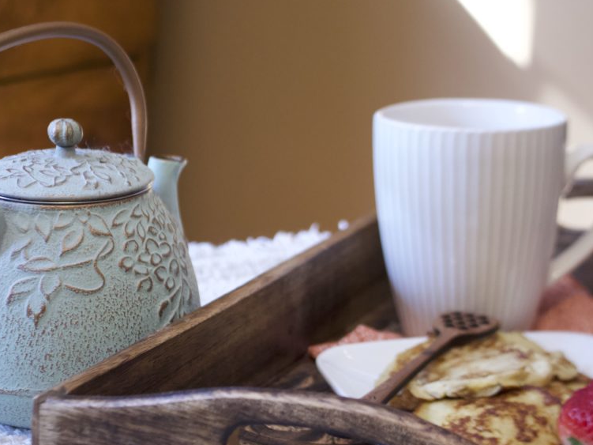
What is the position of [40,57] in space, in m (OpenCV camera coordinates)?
(-0.38, -0.24, 1.13)

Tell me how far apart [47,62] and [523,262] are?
81cm

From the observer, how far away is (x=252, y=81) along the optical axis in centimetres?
140

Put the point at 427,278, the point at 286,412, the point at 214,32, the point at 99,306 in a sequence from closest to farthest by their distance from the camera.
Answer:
the point at 286,412, the point at 99,306, the point at 427,278, the point at 214,32

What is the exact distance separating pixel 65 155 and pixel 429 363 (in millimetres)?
276

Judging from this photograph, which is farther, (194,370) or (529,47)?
(529,47)

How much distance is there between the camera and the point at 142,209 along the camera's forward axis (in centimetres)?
45

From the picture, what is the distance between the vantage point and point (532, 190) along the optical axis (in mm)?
587

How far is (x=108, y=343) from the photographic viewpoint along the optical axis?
42 centimetres

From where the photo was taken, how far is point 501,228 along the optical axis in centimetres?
60

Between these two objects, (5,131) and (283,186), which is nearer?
(5,131)

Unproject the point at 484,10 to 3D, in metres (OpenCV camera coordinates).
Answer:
(0.29, -0.32, 1.21)

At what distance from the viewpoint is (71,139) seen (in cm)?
45

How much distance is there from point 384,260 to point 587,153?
187 millimetres

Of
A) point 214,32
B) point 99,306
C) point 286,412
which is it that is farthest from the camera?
point 214,32

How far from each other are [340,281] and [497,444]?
0.22m

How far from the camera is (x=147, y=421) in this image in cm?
35

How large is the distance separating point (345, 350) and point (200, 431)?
0.74ft

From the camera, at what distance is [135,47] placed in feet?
4.40

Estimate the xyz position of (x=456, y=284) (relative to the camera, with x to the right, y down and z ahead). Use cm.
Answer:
(12, 5, 62)

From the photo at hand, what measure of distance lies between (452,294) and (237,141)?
0.88 m

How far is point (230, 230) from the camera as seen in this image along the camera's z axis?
4.90 ft

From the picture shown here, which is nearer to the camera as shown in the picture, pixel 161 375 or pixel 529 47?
pixel 161 375
